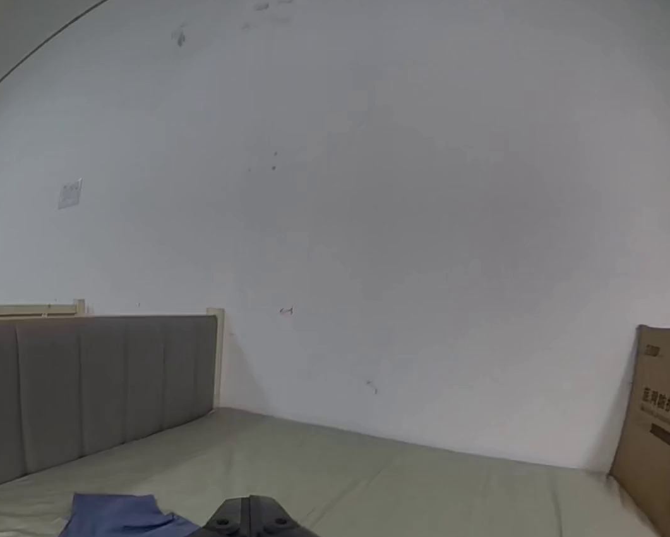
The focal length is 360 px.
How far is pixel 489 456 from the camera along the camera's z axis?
39.50 inches

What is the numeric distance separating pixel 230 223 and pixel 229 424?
2.491 ft

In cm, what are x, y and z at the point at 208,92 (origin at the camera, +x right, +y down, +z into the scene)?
(-52.1, -83.7, 149.1)

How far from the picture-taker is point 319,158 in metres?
1.310

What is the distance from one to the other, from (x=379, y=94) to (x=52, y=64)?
2.638 meters

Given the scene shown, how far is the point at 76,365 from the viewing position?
2.111 feet

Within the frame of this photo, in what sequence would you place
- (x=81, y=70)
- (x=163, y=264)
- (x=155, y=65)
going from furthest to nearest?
(x=81, y=70) > (x=155, y=65) > (x=163, y=264)

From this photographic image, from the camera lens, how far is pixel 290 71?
139.7 cm

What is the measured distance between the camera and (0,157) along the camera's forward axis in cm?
206.2

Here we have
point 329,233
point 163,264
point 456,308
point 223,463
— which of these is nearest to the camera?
point 223,463

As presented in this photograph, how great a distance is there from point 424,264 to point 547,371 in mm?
529

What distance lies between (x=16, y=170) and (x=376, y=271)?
2.678 m

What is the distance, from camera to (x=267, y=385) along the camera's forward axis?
1.240 metres

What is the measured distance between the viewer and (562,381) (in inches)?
39.63

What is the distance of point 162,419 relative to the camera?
3.017ft

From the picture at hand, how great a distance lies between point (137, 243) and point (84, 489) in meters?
1.215

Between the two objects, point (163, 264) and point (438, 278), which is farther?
point (163, 264)

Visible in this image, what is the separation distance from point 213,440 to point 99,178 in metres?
1.528

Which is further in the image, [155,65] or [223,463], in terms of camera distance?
[155,65]

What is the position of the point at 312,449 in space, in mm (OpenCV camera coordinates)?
(-47, 508, 930)

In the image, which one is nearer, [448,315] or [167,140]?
[448,315]

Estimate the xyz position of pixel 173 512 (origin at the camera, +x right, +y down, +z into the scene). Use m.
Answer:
(-0.272, 0.428, 0.483)

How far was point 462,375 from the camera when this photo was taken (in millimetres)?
1092
